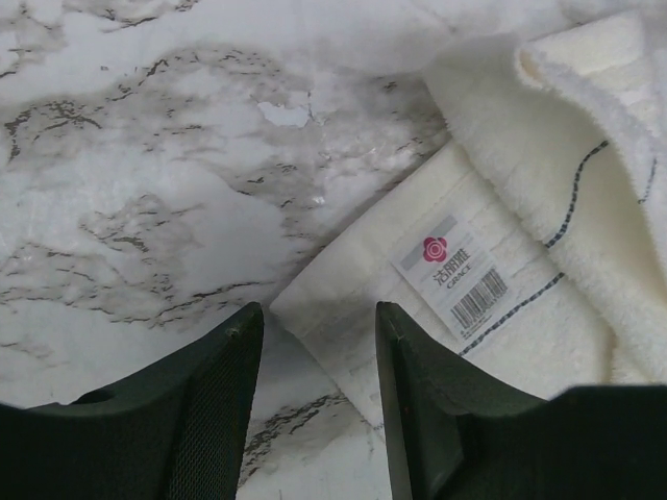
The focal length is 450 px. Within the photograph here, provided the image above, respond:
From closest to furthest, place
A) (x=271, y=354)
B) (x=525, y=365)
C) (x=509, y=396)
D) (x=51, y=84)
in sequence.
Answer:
(x=509, y=396) → (x=51, y=84) → (x=271, y=354) → (x=525, y=365)

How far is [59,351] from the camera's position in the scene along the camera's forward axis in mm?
142

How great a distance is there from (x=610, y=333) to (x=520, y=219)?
0.231ft

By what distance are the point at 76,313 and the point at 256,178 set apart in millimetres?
70

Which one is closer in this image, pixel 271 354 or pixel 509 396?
pixel 509 396

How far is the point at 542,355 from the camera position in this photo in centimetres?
18.4

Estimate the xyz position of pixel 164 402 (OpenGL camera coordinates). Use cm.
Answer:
(-2.6, -2.4, -7.0)

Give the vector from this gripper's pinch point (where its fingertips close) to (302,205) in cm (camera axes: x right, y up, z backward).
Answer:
(-0.5, 3.5, -0.2)

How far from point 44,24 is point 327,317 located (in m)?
0.12

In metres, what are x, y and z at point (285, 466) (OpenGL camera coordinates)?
(-0.018, -0.080, -0.167)

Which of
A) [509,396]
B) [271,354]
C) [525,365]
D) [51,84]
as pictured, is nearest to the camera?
[509,396]

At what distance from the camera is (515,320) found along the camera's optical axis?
0.584ft

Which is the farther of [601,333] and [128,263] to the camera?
[601,333]

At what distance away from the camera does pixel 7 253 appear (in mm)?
134

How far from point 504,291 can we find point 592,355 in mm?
55

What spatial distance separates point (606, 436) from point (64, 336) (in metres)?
0.15

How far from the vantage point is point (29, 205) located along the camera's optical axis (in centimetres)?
13.3

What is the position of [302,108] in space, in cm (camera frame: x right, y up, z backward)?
(-1.0, 4.5, -14.5)

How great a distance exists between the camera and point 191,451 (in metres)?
0.07

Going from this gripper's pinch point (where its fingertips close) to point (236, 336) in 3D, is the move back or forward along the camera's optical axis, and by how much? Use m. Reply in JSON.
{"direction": "back", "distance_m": 0.040}

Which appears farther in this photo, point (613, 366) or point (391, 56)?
point (613, 366)

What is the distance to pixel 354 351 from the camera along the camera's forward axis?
0.540 ft

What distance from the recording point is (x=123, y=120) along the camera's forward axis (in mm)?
134

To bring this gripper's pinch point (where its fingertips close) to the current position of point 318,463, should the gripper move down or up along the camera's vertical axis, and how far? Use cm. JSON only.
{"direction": "down", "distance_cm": 6.0}

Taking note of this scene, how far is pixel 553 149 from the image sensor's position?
0.482 feet

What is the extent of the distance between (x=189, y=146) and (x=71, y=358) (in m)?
0.08

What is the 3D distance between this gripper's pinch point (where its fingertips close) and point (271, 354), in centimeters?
2.5
